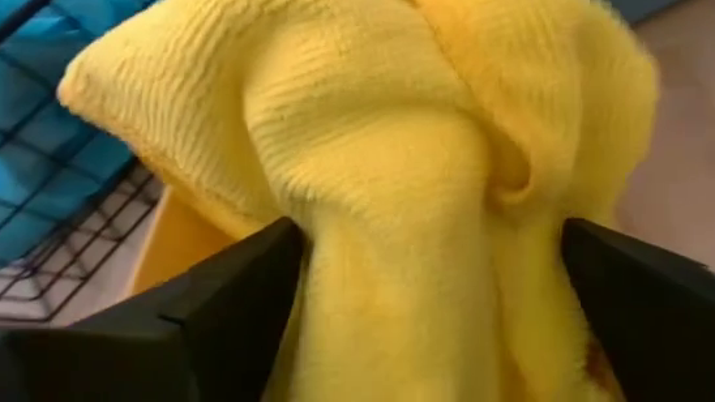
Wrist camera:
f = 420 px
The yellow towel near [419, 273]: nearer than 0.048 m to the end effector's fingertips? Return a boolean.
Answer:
True
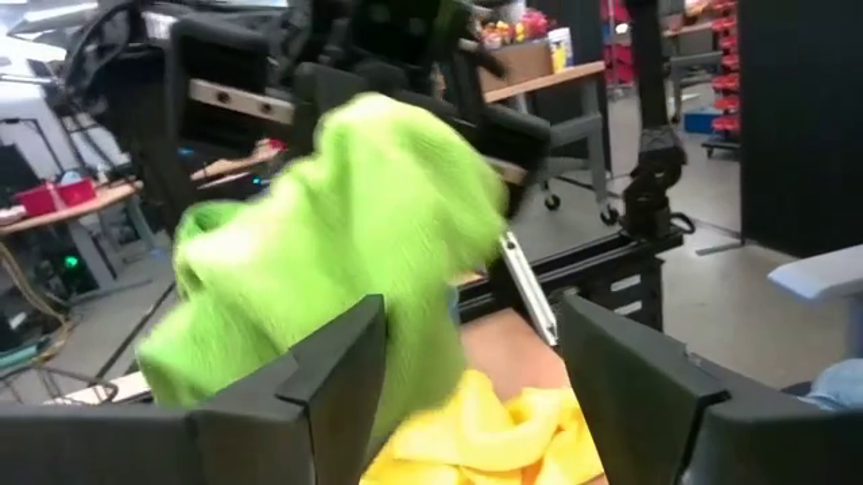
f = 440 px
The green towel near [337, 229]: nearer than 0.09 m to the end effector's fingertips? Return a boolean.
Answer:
True
